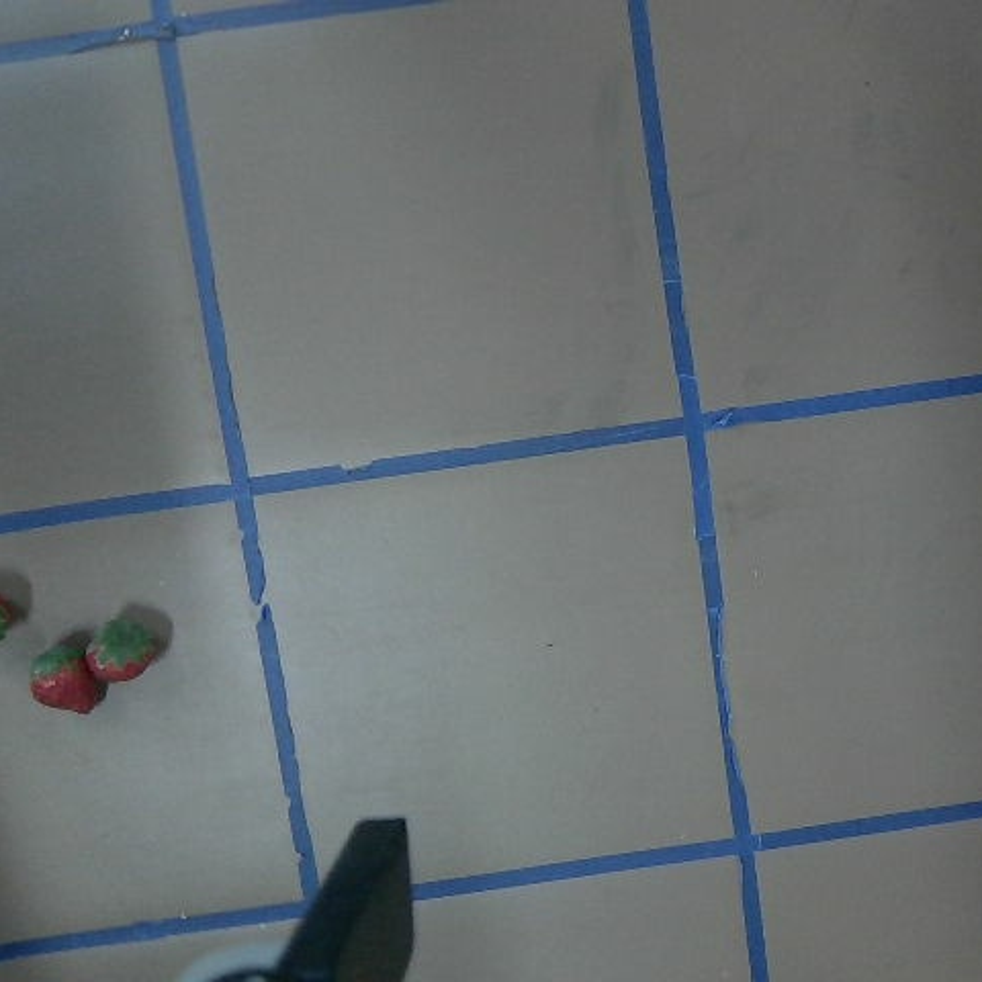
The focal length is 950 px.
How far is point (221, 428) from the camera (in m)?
0.50
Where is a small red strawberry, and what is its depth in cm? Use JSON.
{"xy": [66, 684], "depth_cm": 48.9}
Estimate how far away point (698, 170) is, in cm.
49.8
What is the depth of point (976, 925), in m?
0.54
